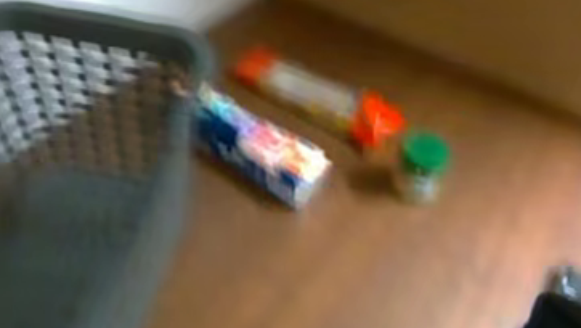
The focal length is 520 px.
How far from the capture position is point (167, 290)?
0.653 meters

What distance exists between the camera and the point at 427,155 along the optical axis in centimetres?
73.3

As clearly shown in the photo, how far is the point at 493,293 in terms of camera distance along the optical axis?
0.694m

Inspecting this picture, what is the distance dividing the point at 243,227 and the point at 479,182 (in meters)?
0.374

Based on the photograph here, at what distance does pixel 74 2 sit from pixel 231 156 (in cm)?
32.3

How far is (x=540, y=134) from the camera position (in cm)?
90.8

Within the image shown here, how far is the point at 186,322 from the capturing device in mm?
628

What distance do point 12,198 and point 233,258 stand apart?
0.991 feet

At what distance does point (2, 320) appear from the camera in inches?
22.59

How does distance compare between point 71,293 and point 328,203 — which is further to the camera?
point 328,203

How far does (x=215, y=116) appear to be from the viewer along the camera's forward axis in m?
0.781

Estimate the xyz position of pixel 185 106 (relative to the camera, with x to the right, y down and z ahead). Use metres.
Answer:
(-0.095, -0.052, 0.466)

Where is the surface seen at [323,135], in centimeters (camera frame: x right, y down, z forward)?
(5.3, -4.6, 86.0)

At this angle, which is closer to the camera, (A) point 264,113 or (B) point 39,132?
(B) point 39,132

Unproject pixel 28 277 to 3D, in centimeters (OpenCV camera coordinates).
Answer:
(-31.5, 13.6, 61.1)

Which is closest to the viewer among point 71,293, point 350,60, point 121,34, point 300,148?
point 121,34

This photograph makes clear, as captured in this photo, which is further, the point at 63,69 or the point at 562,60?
the point at 562,60

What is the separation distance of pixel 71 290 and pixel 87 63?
26.8cm

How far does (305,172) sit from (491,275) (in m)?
0.282

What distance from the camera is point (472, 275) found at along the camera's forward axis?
710 mm

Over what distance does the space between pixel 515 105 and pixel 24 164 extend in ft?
2.683

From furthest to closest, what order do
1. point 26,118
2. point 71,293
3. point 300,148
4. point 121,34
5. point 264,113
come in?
point 264,113, point 300,148, point 26,118, point 71,293, point 121,34

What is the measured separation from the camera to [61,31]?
0.565 m
